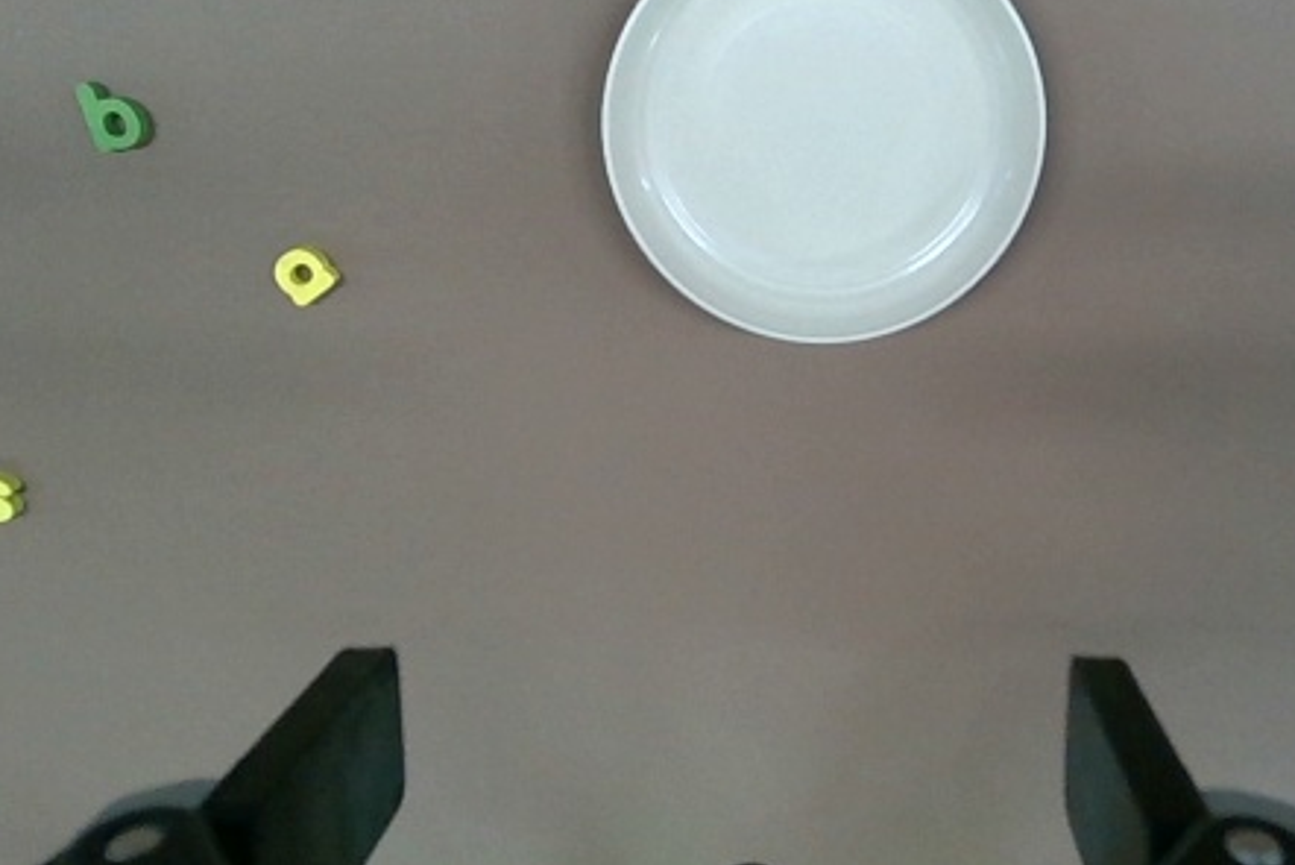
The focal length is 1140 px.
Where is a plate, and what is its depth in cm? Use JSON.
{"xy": [821, 95], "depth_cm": 52.2}
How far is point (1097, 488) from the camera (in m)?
0.584
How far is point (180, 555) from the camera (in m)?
0.596
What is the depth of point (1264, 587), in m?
0.600
